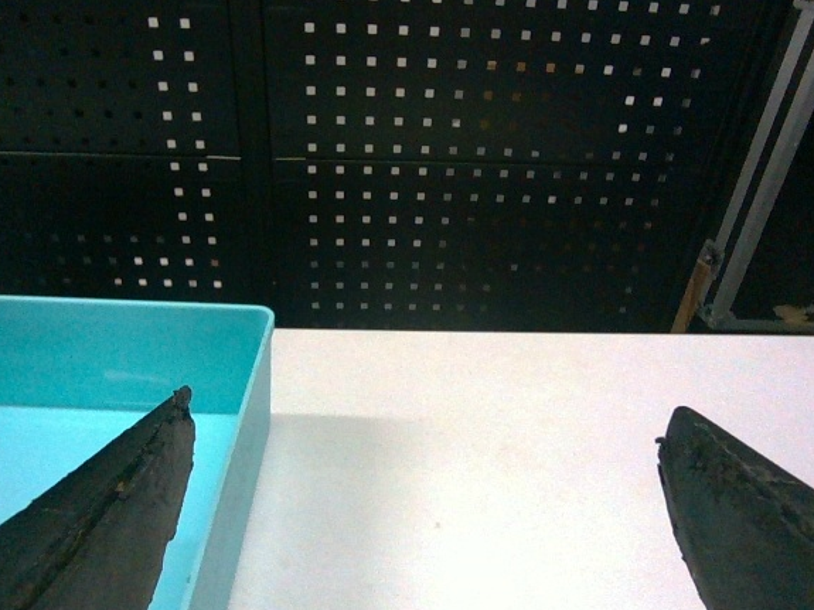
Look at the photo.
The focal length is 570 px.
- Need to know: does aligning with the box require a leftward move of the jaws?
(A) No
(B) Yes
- (B) Yes
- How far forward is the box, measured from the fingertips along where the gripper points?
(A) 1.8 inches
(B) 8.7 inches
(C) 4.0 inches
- (B) 8.7 inches
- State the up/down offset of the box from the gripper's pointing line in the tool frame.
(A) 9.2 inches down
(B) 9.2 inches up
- (A) 9.2 inches down
